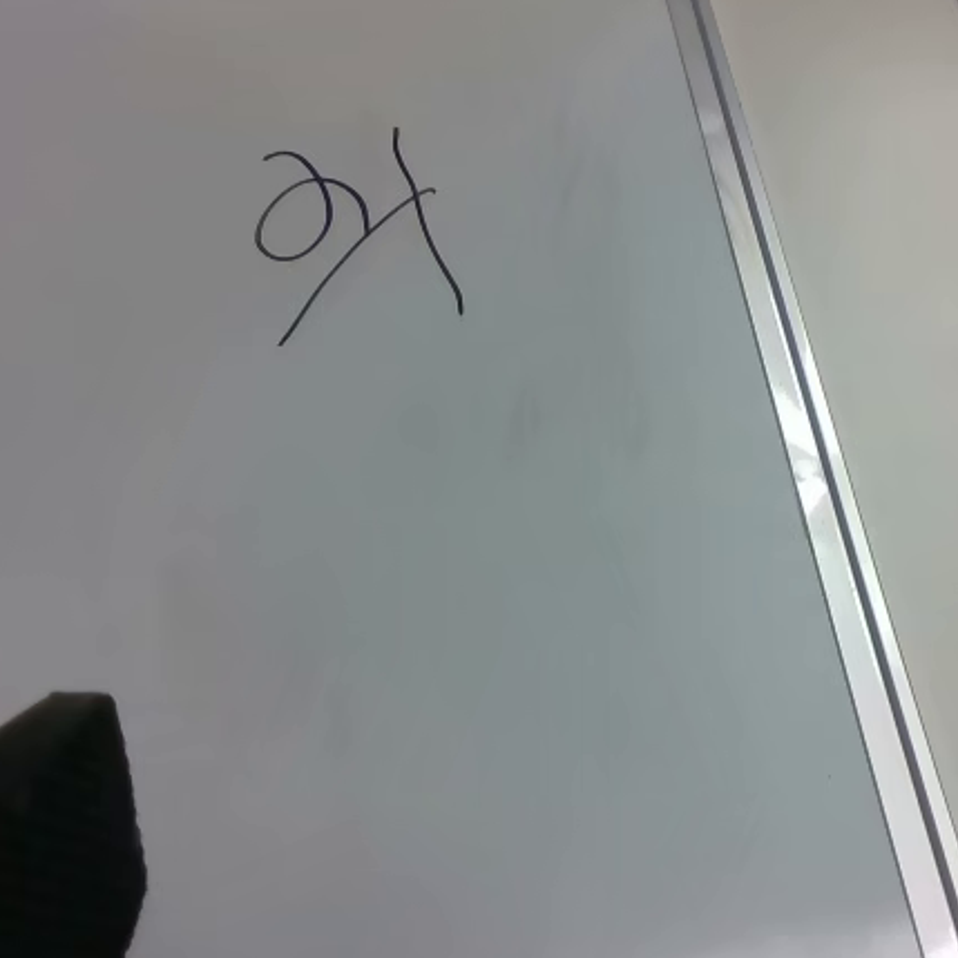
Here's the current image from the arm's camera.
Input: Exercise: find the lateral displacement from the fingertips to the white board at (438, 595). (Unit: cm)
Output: 6.3 cm to the left
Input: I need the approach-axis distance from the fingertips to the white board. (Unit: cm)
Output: roughly 30.3 cm
